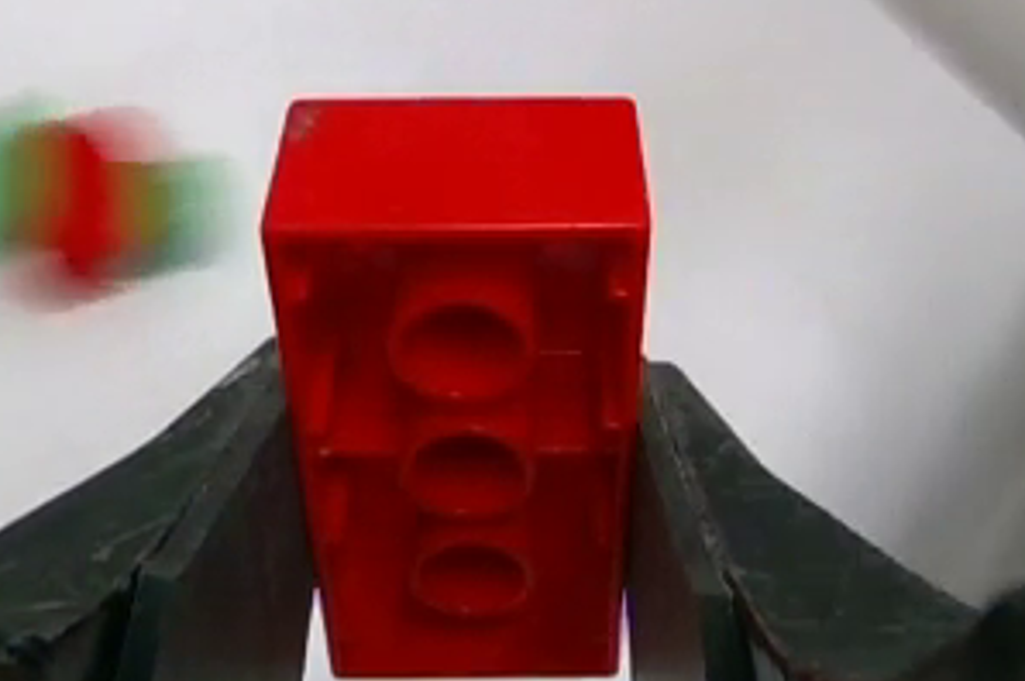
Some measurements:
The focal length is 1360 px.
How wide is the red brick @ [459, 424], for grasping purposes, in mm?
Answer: 31 mm
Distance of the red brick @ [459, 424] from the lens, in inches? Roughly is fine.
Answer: 5 in
